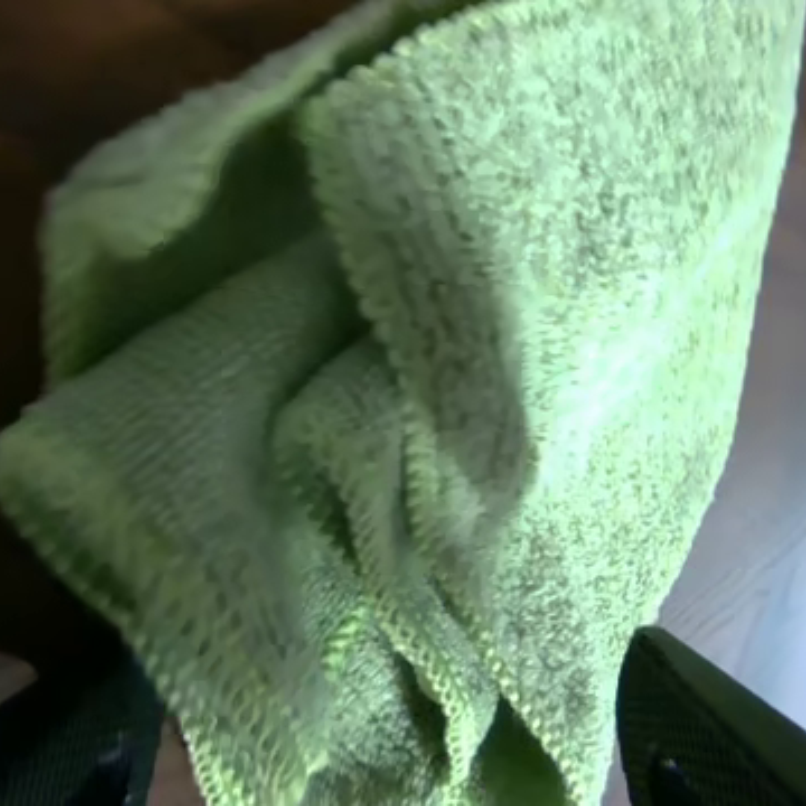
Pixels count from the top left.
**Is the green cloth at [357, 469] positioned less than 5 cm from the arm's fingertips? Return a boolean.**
True

